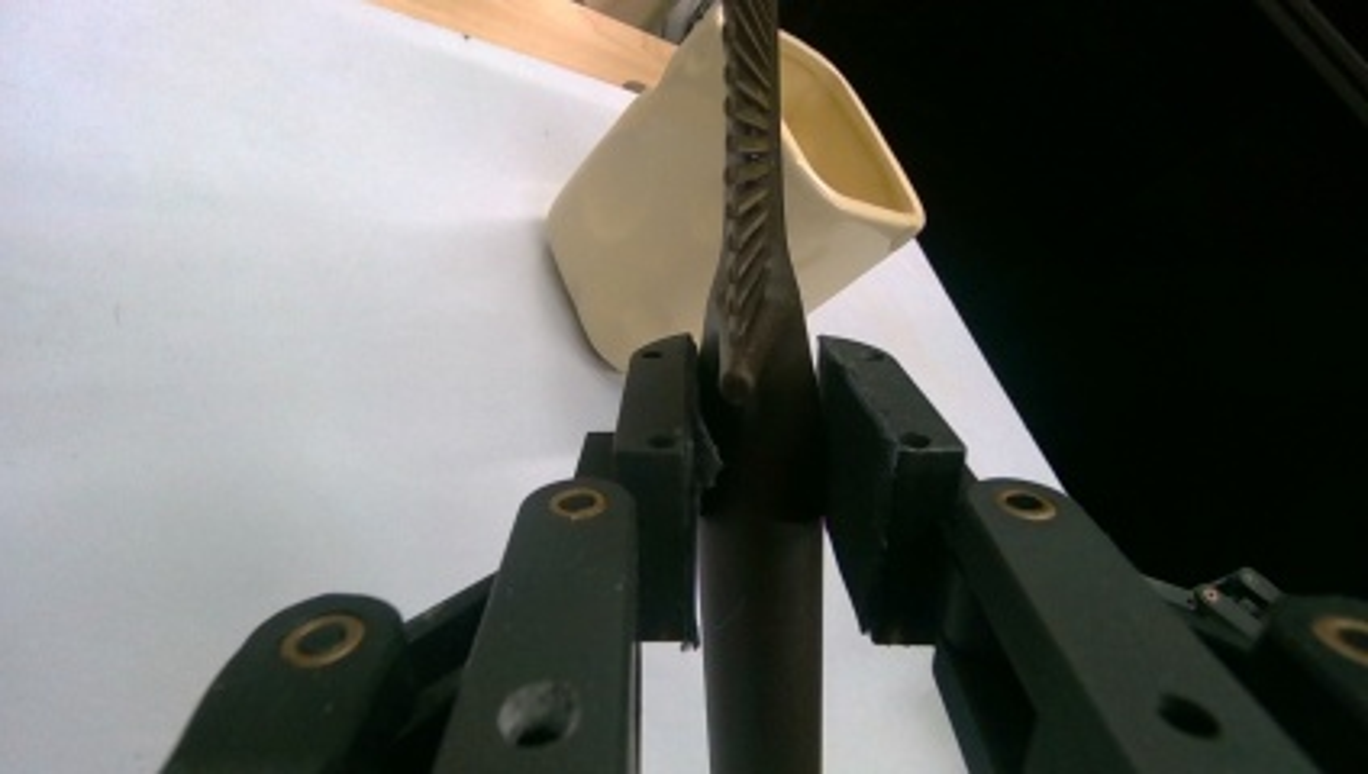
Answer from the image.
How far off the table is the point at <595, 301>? Its height is 19 mm.
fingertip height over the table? I'd estimate 118 mm.
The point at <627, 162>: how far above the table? It's 59 mm up.
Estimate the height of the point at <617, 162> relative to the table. Its height is 55 mm.
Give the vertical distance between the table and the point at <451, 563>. Its height is 0 mm.
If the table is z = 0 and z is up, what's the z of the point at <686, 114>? Its height is 87 mm.
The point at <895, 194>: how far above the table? It's 107 mm up.
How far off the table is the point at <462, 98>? It's 0 mm up.
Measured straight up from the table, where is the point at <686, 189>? Its height is 75 mm.
